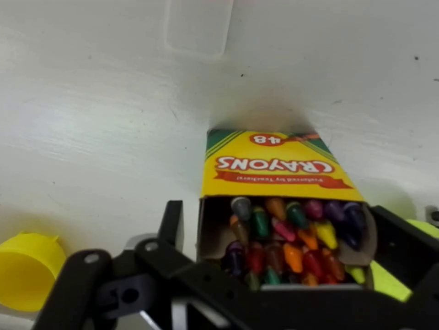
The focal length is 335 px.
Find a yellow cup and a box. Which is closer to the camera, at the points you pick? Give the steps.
Yellow cup: pixel (22, 271), depth ≈ 24.9 cm
Box: pixel (277, 177), depth ≈ 16.0 cm
Comparison: 16.0 < 24.9
Closer to the camera: box
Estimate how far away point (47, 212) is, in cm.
25.9
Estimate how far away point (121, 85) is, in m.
0.209
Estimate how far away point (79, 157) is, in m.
0.235
